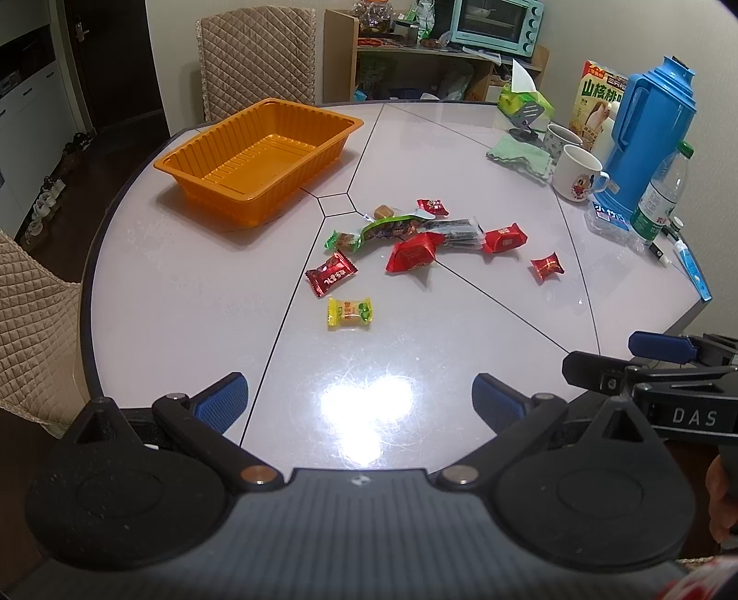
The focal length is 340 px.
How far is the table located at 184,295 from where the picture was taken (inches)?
14.5 inches
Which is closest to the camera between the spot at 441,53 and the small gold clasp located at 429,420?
Not in frame
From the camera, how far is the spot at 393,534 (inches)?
1.8 inches
